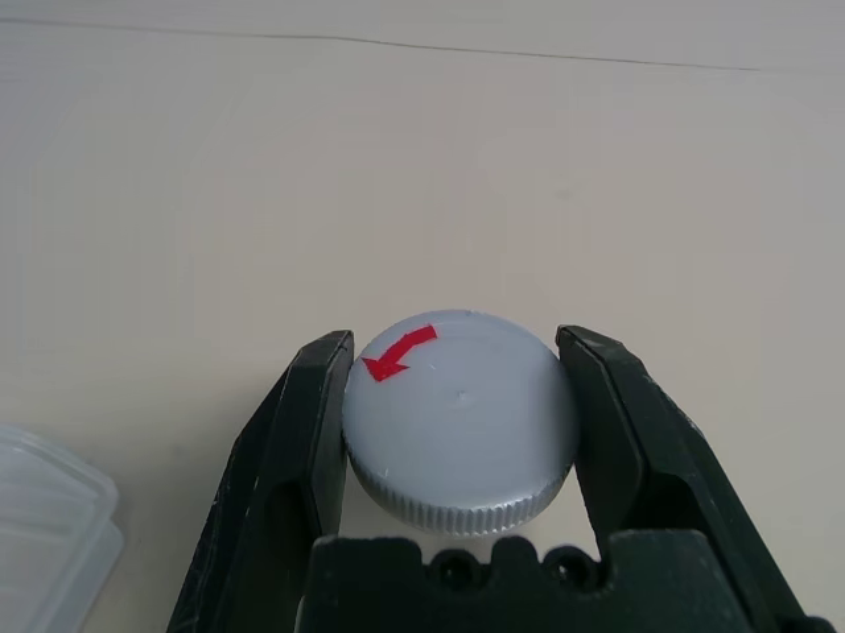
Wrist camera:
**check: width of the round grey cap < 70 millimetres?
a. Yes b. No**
a

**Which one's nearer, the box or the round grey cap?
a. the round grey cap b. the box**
a

